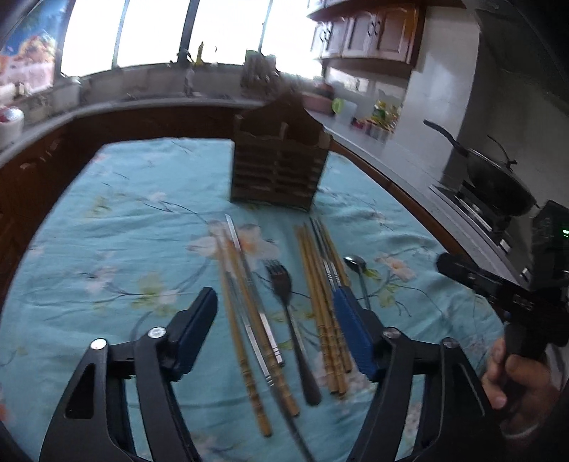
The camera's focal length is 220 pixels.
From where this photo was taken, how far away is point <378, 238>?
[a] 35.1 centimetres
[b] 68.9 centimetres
[a] 35.1 centimetres
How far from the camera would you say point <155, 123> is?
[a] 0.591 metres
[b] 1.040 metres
[b] 1.040 metres
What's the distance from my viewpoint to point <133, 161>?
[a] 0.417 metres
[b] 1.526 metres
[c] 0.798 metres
[a] 0.417 metres
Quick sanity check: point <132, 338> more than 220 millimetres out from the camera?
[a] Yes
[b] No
[b] No
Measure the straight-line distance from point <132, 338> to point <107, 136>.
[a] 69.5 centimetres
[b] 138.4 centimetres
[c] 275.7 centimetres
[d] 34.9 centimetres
[b] 138.4 centimetres
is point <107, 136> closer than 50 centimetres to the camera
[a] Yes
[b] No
[b] No
